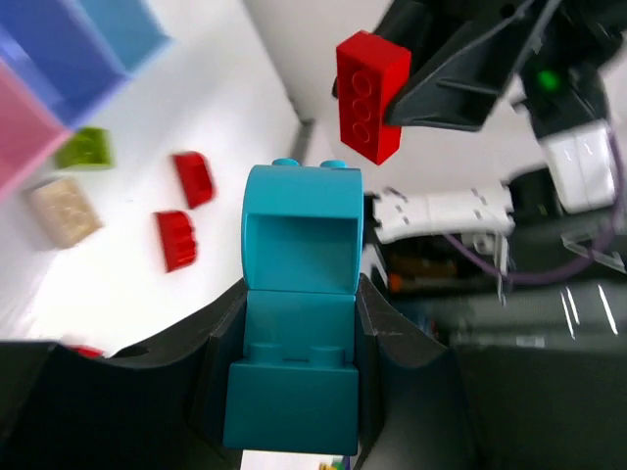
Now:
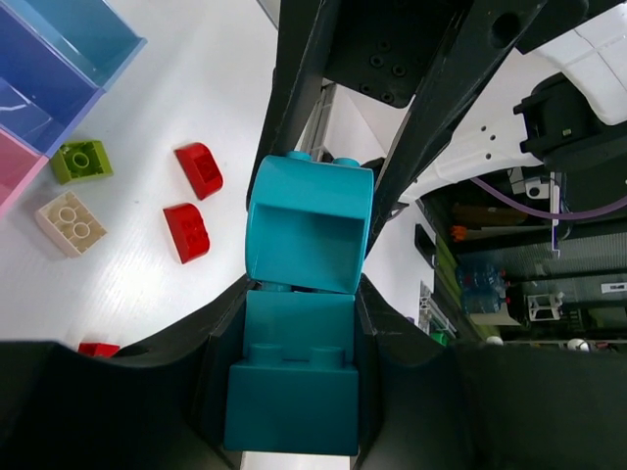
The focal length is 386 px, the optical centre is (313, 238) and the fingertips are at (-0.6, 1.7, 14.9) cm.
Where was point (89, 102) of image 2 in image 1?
[112, 86]
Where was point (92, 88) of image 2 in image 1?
[116, 74]
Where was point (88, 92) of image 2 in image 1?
[111, 77]
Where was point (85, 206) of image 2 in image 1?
[83, 195]
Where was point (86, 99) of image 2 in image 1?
[108, 83]
